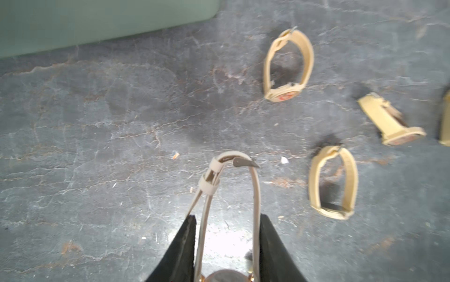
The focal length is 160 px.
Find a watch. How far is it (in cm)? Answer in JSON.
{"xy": [397, 134], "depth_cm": 17.9}
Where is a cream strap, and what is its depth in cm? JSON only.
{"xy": [280, 94], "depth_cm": 15.9}
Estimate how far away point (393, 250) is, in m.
0.21
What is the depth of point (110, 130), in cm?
16.7
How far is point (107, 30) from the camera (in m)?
0.14
